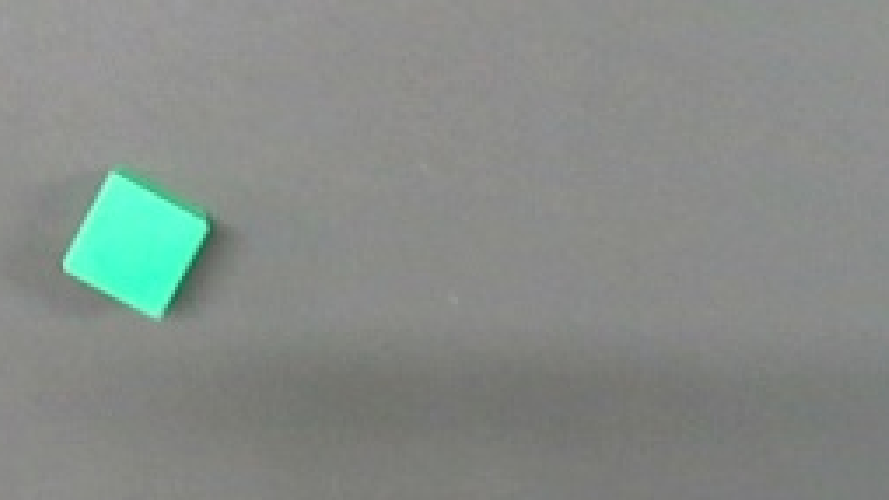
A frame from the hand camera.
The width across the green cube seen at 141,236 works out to 3.6 centimeters.
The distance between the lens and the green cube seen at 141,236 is 43.7 centimeters.
